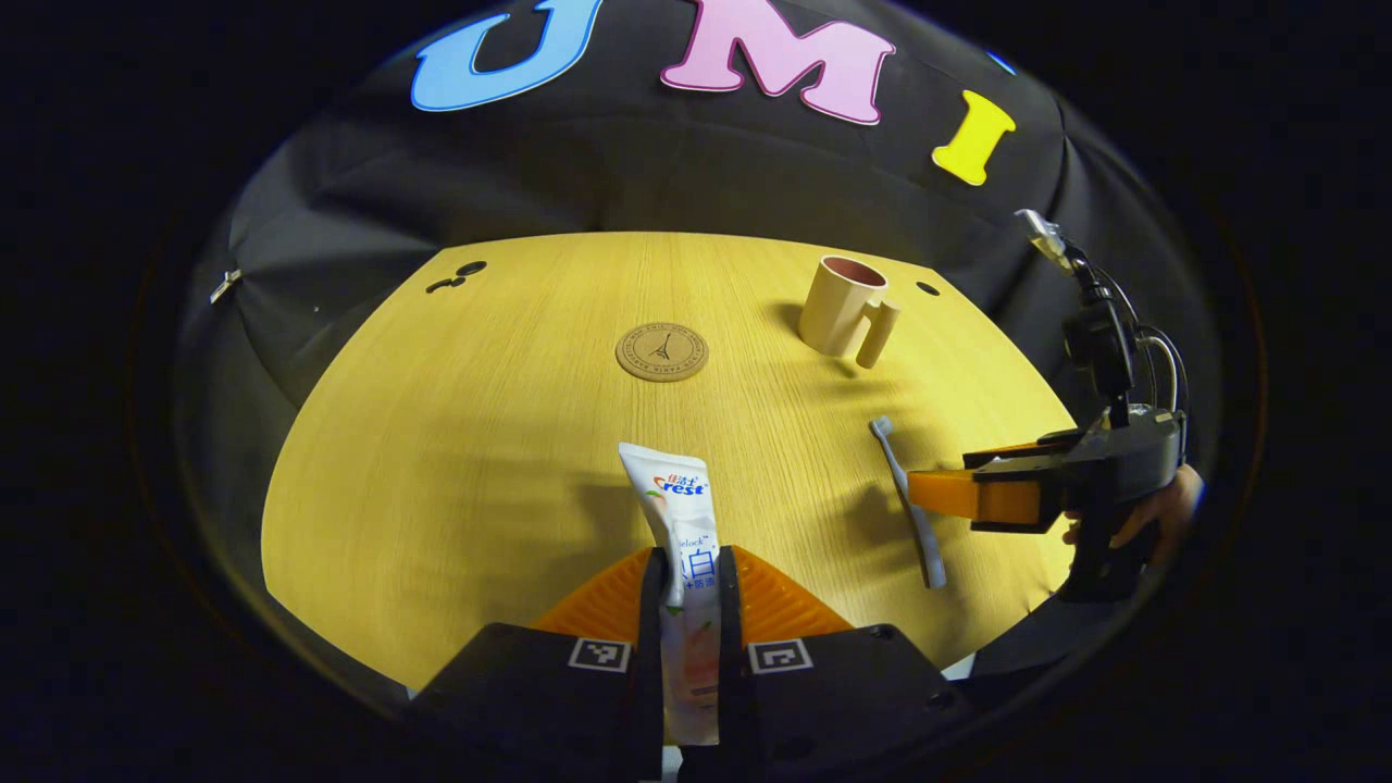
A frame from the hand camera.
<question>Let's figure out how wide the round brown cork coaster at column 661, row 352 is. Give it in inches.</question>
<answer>Roughly 3.5in.</answer>
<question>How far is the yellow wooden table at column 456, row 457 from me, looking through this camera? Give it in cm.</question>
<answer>22.4cm, roughly.</answer>
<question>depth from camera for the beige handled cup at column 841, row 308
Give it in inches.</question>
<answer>Somewhere near 12.3in.</answer>
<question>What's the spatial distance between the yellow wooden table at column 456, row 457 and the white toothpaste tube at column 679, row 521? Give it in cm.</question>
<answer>They're about 20.6cm apart.</answer>
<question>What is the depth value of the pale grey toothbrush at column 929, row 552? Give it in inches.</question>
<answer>7.7in, roughly.</answer>
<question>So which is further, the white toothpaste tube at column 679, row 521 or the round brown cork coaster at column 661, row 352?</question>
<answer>My answer is the round brown cork coaster.</answer>
